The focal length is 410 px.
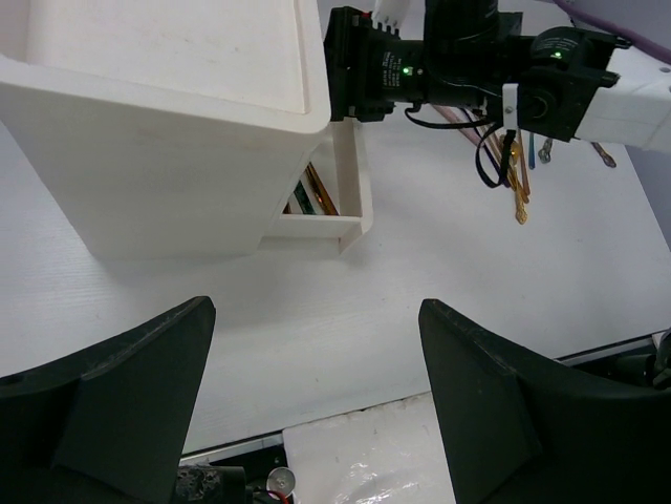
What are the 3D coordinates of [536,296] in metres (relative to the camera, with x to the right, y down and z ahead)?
(0.303, 0.056, 0.603)

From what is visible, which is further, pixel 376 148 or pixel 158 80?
pixel 376 148

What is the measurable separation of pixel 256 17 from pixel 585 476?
1.049ft

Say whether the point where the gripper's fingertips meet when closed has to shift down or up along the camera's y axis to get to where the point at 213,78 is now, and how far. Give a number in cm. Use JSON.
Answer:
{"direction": "up", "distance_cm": 13.4}

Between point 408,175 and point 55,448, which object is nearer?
point 55,448

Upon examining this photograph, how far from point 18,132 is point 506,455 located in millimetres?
280

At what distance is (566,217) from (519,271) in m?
0.16

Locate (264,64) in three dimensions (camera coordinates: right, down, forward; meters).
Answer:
(-0.046, -0.133, 0.280)

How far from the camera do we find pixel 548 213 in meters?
0.67

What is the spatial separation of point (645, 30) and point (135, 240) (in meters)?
0.98

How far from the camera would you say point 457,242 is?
58.8 centimetres

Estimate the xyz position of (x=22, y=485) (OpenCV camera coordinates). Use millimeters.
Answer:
(-47, 34, 62)

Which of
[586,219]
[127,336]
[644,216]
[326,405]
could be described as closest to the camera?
[127,336]

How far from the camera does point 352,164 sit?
0.48m

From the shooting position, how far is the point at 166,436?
10.7 centimetres

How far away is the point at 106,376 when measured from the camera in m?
0.08

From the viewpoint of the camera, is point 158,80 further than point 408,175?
No

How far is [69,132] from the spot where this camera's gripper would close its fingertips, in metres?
0.19

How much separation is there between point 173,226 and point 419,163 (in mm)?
381

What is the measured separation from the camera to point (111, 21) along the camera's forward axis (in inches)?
9.88

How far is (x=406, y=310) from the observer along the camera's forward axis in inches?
20.77

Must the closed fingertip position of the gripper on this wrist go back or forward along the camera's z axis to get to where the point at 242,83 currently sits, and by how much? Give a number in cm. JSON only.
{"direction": "forward", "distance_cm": 12.1}

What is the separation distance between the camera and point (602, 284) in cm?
65.5

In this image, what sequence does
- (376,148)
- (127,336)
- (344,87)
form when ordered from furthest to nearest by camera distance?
(376,148) > (344,87) > (127,336)

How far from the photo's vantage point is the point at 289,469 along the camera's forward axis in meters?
0.42

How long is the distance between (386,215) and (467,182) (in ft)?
0.53

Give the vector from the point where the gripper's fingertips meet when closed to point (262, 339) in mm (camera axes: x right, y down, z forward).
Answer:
(-72, 73, 309)
